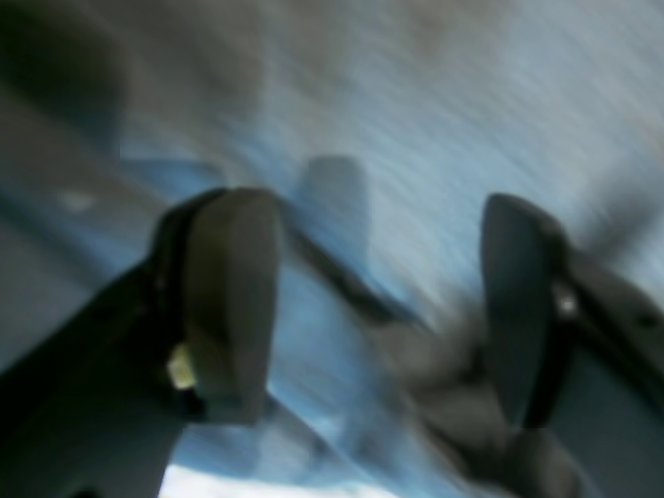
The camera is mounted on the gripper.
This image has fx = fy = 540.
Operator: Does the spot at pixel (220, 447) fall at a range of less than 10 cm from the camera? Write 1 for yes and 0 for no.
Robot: 0
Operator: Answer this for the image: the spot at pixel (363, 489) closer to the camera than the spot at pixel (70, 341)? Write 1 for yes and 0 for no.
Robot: 0
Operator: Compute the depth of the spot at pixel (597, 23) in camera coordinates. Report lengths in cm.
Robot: approximately 17.8 cm
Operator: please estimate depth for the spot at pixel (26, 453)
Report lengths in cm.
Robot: approximately 5.9 cm
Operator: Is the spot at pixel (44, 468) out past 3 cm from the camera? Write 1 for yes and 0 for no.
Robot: 1
